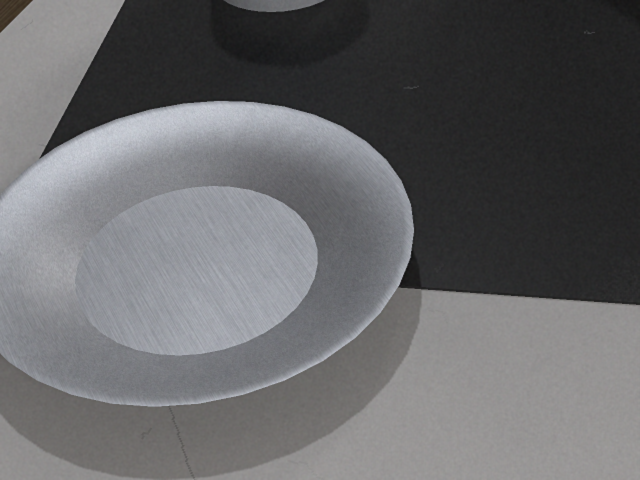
[INFO] the spot at (318, 222) depth from viewpoint: 42 centimetres
[INFO] Euclidean distance the plate @ (197, 252) to the spot at (115, 318): 4 centimetres
[INFO] camera depth of the plate @ (197, 252): 42 centimetres
[INFO] the spot at (614, 450) observed depth: 35 centimetres
